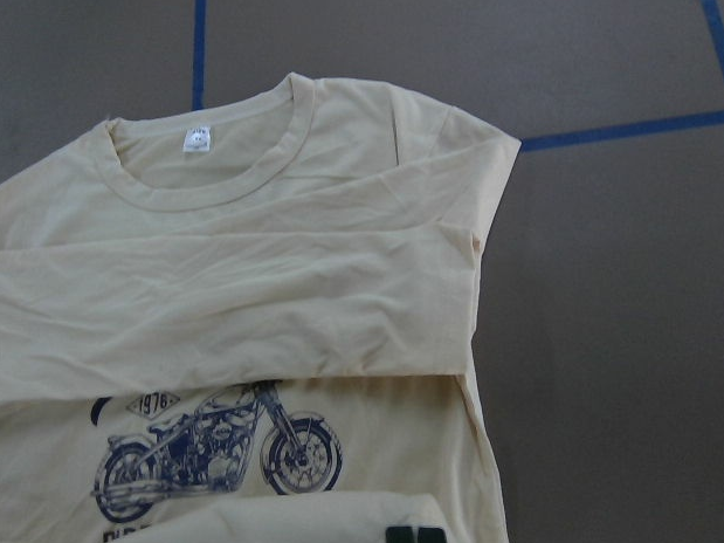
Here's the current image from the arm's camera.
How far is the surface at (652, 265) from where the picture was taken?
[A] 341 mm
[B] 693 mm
[A] 341 mm

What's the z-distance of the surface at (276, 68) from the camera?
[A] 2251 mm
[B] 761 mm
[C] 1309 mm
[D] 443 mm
[D] 443 mm

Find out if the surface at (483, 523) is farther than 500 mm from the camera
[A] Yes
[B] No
[B] No

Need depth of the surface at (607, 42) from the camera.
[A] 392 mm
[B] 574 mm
[A] 392 mm

